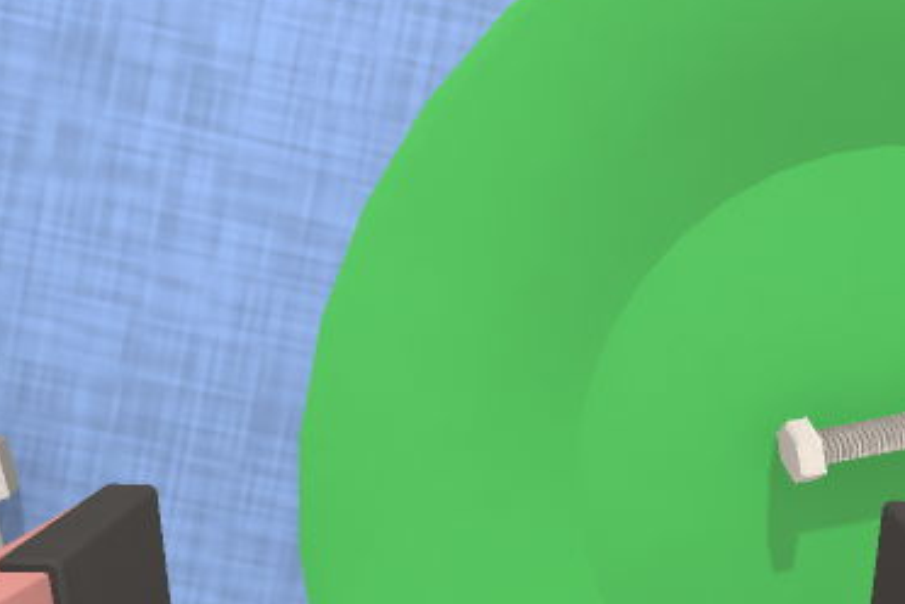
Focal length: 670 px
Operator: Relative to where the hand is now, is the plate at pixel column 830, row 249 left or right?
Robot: Right
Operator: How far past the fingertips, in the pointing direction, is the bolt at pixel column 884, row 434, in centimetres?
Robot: 2.5cm
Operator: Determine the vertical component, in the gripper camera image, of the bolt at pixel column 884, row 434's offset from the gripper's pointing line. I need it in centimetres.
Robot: Up by 1.2cm
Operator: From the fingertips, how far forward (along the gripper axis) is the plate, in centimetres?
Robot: 3.6cm
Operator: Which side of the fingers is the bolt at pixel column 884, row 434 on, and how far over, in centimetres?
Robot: Right by 6.0cm
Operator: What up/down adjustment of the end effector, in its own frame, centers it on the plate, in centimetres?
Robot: Up by 4.1cm
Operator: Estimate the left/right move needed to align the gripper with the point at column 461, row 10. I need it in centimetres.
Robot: Left by 1.1cm
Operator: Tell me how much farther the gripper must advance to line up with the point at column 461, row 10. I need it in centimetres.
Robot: 4.1cm
